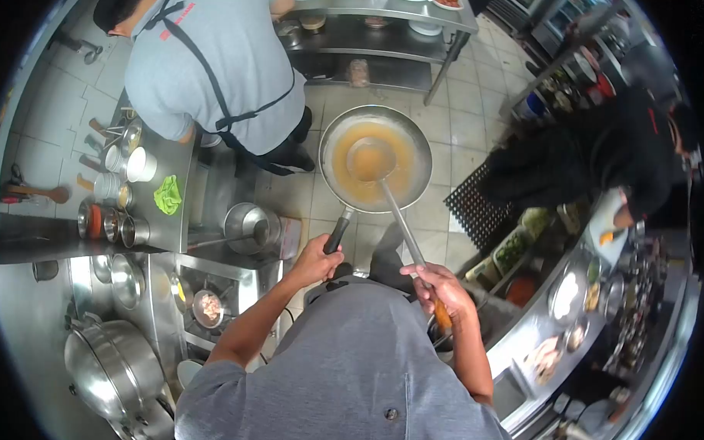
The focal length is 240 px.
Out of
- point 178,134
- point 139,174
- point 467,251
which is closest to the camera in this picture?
point 178,134

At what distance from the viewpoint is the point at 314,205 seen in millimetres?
1509

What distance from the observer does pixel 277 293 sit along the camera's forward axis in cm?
43.5

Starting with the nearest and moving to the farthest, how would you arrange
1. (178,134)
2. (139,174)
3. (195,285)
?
(178,134) < (139,174) < (195,285)

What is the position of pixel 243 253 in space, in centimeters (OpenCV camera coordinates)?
(-46.8, 14.5, 94.2)

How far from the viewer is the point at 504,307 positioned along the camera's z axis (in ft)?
2.529

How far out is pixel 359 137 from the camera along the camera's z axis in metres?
0.611

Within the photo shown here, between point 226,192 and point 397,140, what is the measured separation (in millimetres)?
859

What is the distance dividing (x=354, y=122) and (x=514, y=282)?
1.010m

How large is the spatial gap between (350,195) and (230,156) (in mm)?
811

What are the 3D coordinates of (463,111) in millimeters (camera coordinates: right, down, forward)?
(827, -804, 1484)

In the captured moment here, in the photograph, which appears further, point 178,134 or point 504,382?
point 504,382

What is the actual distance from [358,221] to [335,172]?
874 mm

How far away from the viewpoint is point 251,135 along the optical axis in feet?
2.219

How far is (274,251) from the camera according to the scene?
3.634 feet

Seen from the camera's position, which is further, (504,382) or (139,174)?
(504,382)

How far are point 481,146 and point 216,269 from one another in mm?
1770

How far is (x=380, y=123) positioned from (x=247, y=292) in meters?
0.704

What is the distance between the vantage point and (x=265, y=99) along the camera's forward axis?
1.928 feet

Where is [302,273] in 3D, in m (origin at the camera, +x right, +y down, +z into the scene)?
(-0.097, 0.106, 0.455)

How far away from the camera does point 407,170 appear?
605mm

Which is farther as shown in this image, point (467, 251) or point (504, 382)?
point (467, 251)

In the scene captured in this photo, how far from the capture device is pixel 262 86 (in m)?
0.539
